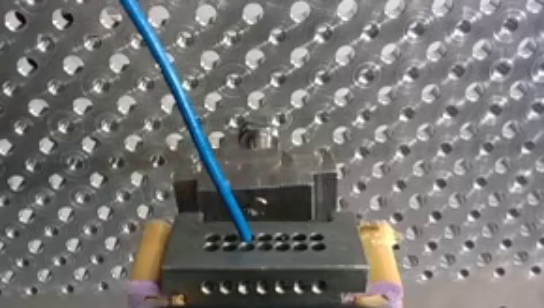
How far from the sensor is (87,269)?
0.318 m

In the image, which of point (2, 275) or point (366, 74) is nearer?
point (366, 74)

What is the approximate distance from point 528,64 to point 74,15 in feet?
0.677

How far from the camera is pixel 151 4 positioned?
0.805 feet

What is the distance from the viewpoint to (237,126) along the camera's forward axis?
0.905 feet

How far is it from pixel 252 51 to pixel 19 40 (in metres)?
0.104

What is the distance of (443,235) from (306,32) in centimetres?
14.0

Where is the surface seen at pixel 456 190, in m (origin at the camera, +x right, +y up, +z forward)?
(0.097, -0.019, 0.299)

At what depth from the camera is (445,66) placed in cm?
26.4

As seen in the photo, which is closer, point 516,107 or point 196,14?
point 196,14

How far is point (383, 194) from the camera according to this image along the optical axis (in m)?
0.299

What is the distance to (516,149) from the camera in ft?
0.942

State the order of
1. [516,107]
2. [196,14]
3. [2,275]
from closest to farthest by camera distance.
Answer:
1. [196,14]
2. [516,107]
3. [2,275]

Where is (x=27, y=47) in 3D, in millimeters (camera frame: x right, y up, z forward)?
(-110, 48, 254)

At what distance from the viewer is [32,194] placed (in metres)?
0.292

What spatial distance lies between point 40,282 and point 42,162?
8.2 cm

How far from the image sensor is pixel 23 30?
250 millimetres

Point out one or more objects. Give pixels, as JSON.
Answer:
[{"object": "grey connector", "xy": [267, 258]}]
